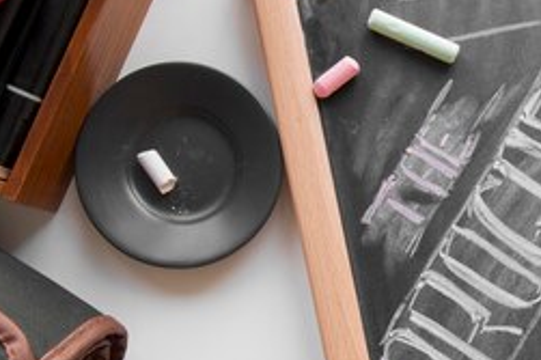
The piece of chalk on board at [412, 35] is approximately 11 mm in width.
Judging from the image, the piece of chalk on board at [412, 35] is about 45 mm long.
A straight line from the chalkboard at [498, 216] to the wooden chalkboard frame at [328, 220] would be 82 mm long.
